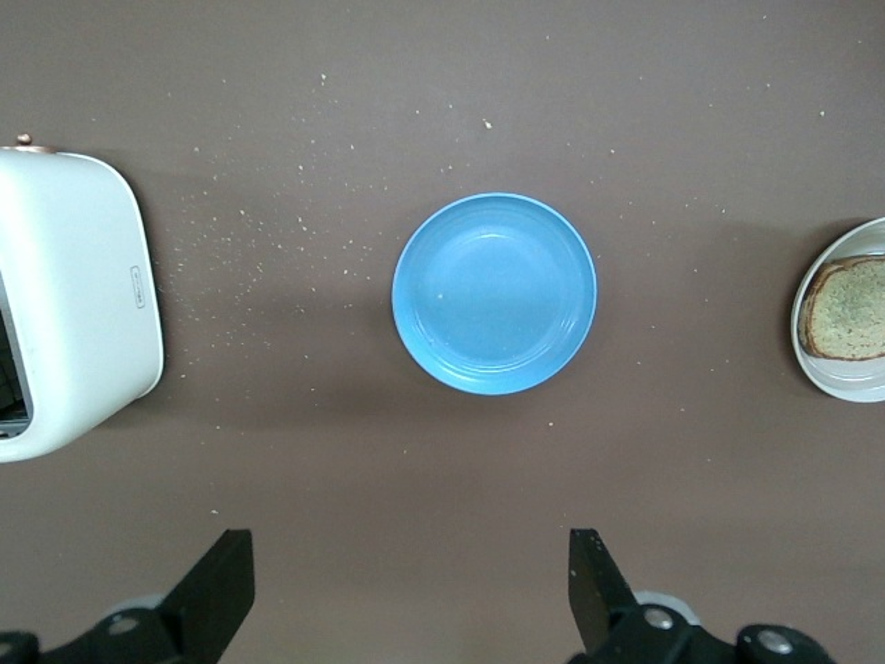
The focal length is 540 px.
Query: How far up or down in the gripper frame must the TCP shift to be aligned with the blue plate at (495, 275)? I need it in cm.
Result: About 9.1 cm up.
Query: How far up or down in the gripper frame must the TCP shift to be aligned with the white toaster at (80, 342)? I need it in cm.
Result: About 3.8 cm up.
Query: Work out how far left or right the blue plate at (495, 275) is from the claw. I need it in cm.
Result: 5.7 cm right to line up with the blue plate at (495, 275).
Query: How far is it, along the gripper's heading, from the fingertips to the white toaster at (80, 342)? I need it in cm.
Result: 23.3 cm along the approach axis.
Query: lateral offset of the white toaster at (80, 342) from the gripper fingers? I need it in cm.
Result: I'd say 26.2 cm left.
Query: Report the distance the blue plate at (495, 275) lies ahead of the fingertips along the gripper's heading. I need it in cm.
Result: Around 37.3 cm to go.
